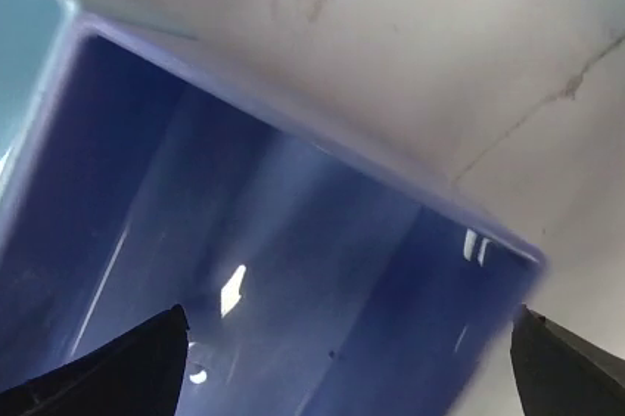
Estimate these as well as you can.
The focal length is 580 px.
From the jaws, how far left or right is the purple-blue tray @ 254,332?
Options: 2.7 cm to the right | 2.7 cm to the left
2.7 cm to the left
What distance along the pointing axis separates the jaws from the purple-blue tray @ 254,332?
0.8 cm
